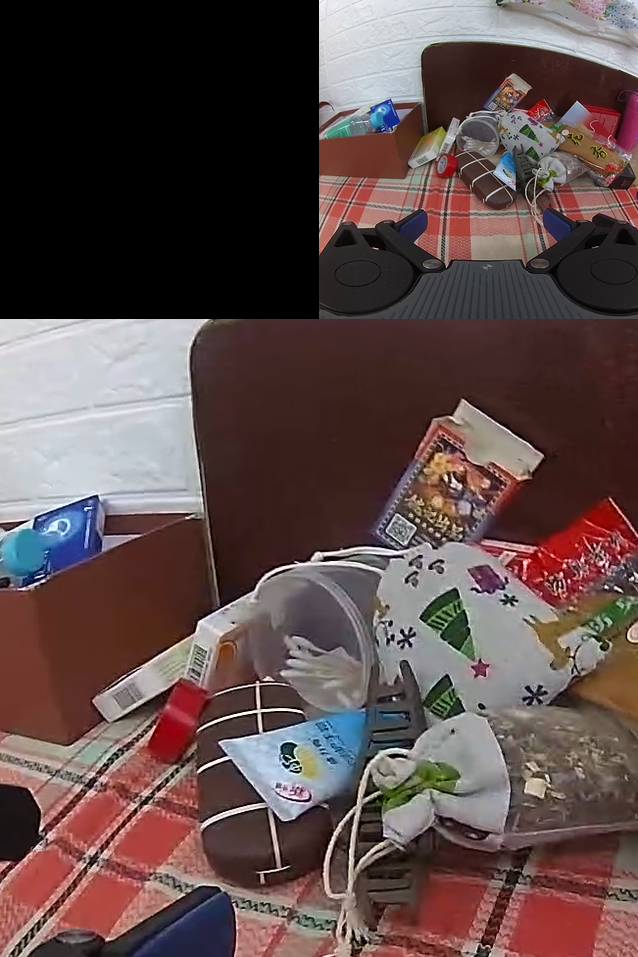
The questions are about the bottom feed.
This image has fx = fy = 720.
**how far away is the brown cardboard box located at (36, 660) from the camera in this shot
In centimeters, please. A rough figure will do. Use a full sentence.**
In camera coordinates, the brown cardboard box located at (36, 660) has a depth of 44 cm.

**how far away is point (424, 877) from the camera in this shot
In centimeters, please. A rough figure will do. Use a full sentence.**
In camera coordinates, point (424, 877) has a depth of 28 cm.

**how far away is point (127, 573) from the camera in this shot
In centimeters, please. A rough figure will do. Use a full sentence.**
In camera coordinates, point (127, 573) has a depth of 50 cm.

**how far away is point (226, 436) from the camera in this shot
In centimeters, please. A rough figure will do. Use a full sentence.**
In camera coordinates, point (226, 436) has a depth of 52 cm.

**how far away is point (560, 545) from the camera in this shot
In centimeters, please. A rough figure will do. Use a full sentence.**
In camera coordinates, point (560, 545) has a depth of 41 cm.

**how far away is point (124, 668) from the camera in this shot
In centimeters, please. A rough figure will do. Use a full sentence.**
In camera coordinates, point (124, 668) has a depth of 51 cm.

